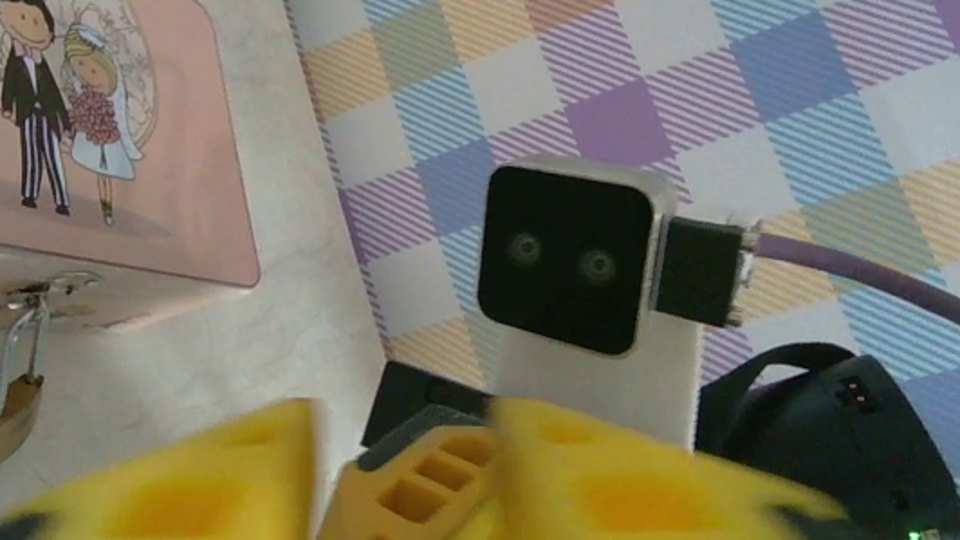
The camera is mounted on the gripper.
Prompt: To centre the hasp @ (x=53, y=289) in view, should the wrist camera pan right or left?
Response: left

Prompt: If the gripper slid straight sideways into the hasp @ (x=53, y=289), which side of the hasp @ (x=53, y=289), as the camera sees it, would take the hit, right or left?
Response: right

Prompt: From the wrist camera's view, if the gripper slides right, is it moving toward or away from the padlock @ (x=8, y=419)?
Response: away from

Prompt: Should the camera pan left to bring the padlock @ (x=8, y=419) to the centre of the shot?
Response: yes

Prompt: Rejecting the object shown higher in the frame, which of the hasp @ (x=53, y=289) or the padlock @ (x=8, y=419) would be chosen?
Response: the padlock

